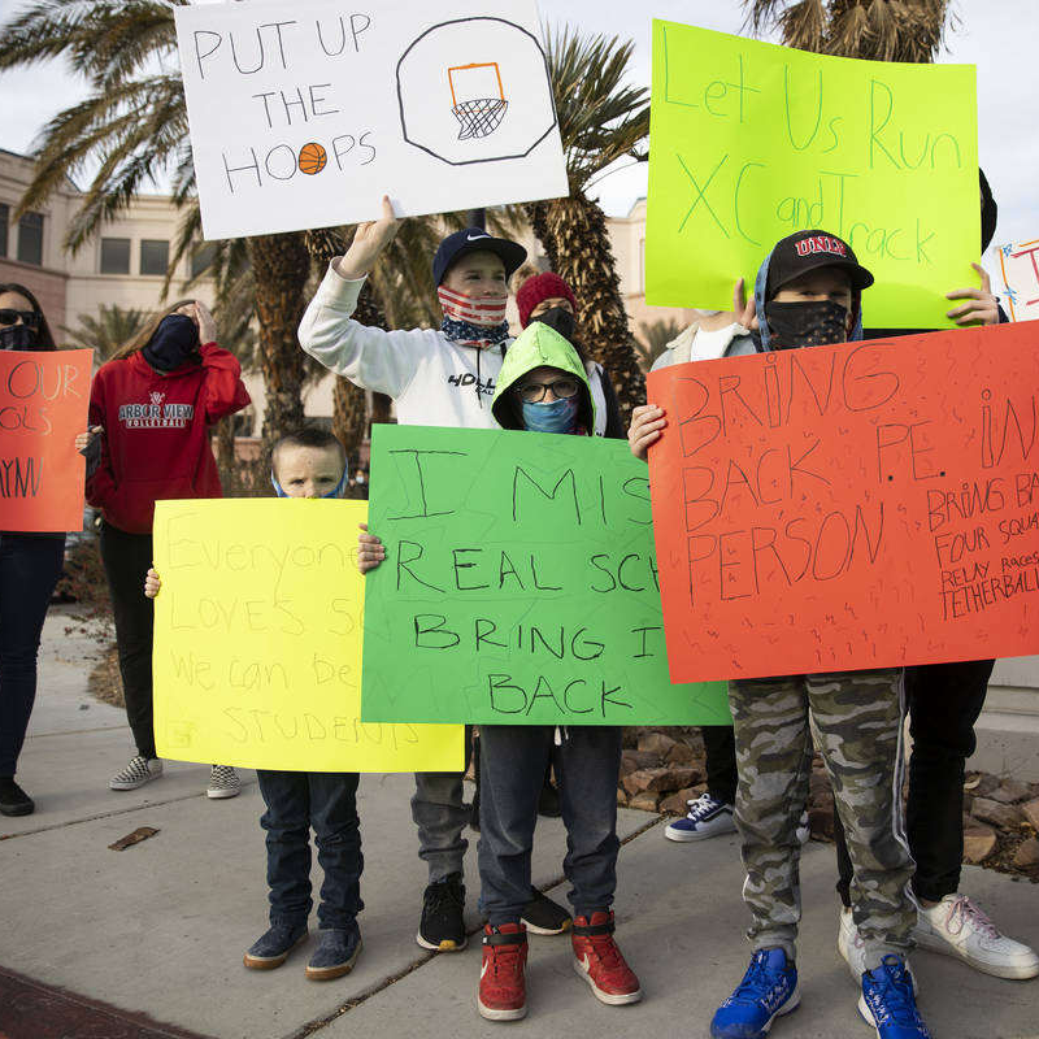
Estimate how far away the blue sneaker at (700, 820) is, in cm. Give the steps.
Edge pixels: (664, 827), (734, 809)
Physical size parallel to the image plane ≈ 27.3 cm
Apparent size = √((734 − 664)² + (827 − 809)²) = 72 px
Focal length ≈ 1010 px
Depth = focal length × physical size / apparent size = 1010 × 27.3 / 72 = 383.0 cm
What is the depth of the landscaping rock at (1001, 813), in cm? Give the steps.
Edge pixels: (970, 807), (1026, 821)
Physical size parallel to the image plane ≈ 22.2 cm
Apparent size = √((1026 − 970)² + (821 − 807)²) = 58 px
Depth = focal length × physical size / apparent size = 1010 × 22.2 / 58 = 386.6 cm
